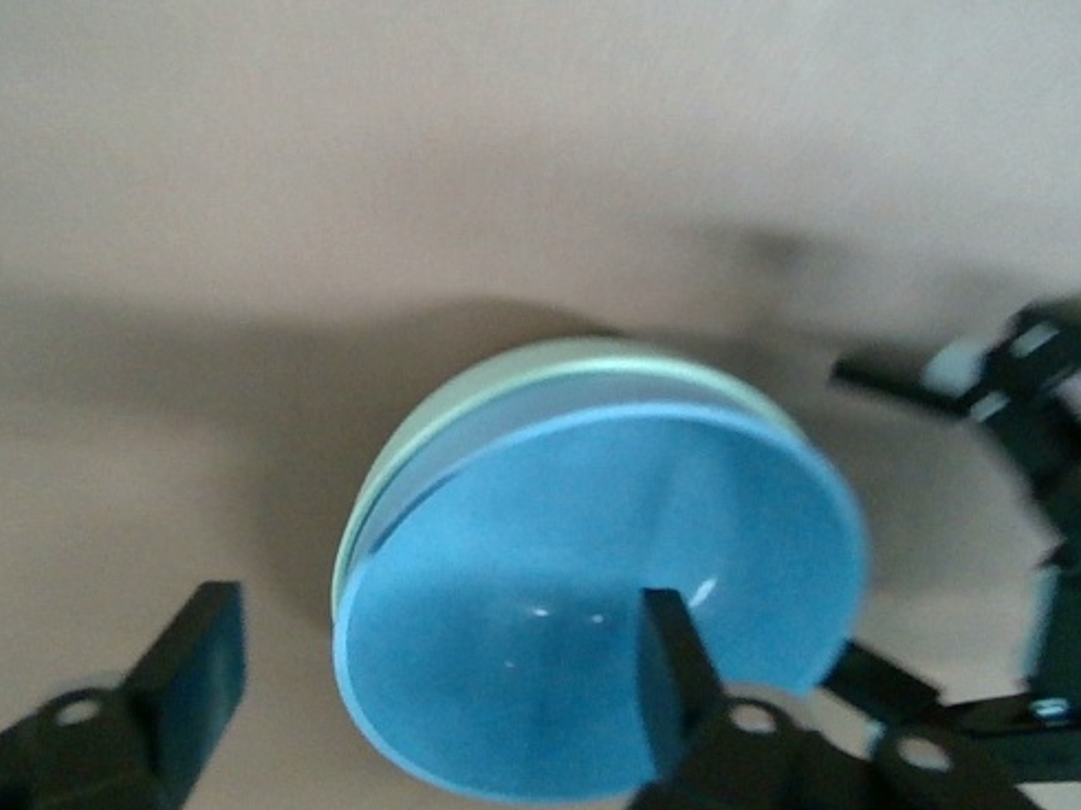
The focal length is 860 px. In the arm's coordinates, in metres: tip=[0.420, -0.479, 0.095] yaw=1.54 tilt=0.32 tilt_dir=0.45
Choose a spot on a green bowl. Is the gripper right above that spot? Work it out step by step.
Green bowl: pixel (470, 390)
Where the gripper would land: (406, 412)
Gap right in the picture ≈ 0.014 m
Gap up in the picture ≈ 0.026 m
Picture right, in the arm's axes = (cos(yaw), sin(yaw)) = (cos(1.54), sin(1.54)) = (0.031, 1.000)
Picture up, in the arm's axes = (-sin(yaw), cos(yaw)) = (-1.000, 0.031)
Move = gap right × picture right + gap up × picture up = 0.014 × (0.031, 1.000) + 0.026 × (-1.000, 0.031) = (-0.026, 0.015) m
Goal = tip + move = (0.420, -0.479) + (-0.026, 0.015) = (0.394, -0.464) m
Distance to move = √((-0.026)² + 0.015²) = 0.030 m
Lined up (within 0.02 m)? 0.030 ≥ 0.02, so no
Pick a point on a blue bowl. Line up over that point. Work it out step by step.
Blue bowl: pixel (599, 593)
Where the gripper would land: (406, 412)
Gap right in the picture ≈ 0.056 m
Gap up in the picture ≈ -0.057 m
Picture right, in the arm's axes = (cos(yaw), sin(yaw)) = (cos(1.54), sin(1.54)) = (0.031, 1.000)
Picture up, in the arm's axes = (-sin(yaw), cos(yaw)) = (-1.000, 0.031)
Move = gap right × picture right + gap up × picture up = 0.056 × (0.031, 1.000) + (-0.057) × (-1.000, 0.031) = (0.059, 0.054) m
Goal = tip + move = (0.420, -0.479) + (0.059, 0.054) = (0.479, -0.425) m
Distance to move = √(0.059² + 0.054²) = 0.080 m
Lined up to begin with (within 0.02 m)? 0.080 ≥ 0.02, so no
